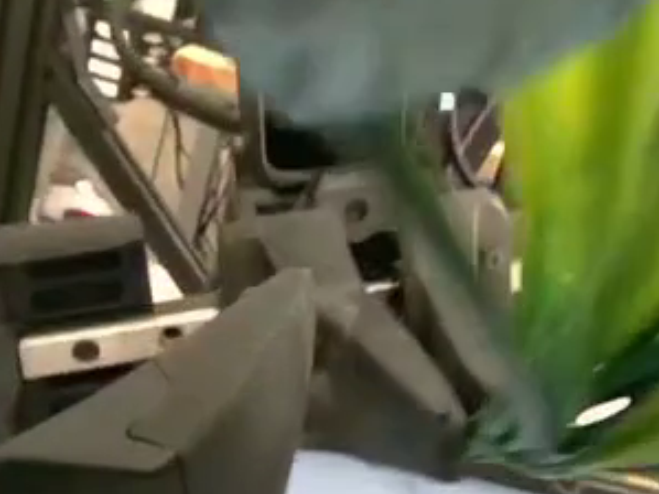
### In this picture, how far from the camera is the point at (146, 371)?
Around 76 millimeters

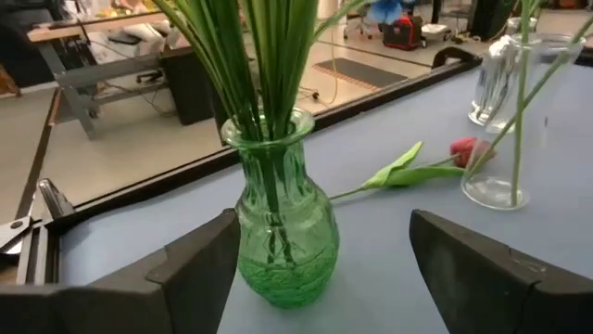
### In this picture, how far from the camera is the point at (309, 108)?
Around 2581 millimeters

